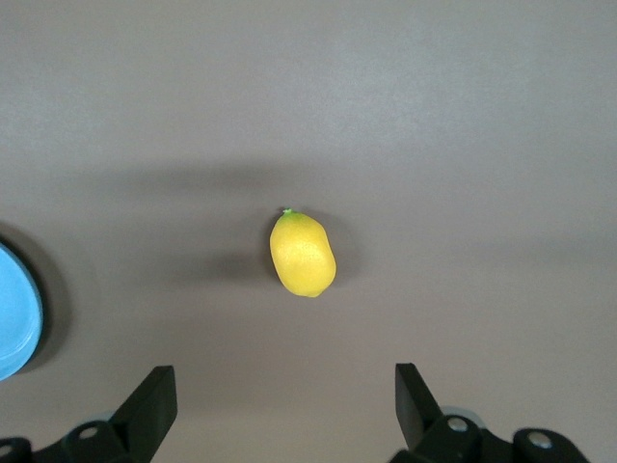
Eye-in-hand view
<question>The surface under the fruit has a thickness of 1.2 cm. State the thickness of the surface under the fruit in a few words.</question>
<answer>1.2 cm thick</answer>
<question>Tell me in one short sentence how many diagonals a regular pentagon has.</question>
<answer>A regular pentagon has five diagonals.</answer>
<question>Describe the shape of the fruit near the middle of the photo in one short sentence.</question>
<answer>It is an oval that narrows towards its ends.</answer>
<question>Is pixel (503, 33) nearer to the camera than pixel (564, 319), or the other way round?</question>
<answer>Pixel (503, 33).</answer>
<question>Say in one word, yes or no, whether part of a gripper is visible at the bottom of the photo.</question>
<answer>Yes</answer>
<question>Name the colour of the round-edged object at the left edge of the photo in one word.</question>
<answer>Blue</answer>
